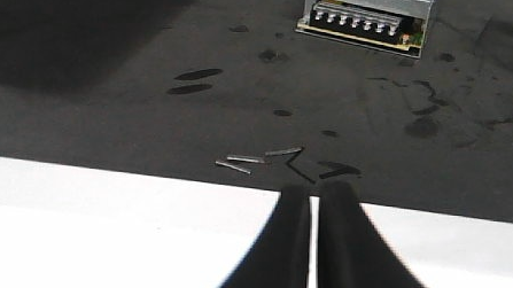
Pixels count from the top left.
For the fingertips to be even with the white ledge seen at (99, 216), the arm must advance 7.8cm.
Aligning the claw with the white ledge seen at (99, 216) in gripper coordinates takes 7.8cm left and 5.2cm down.
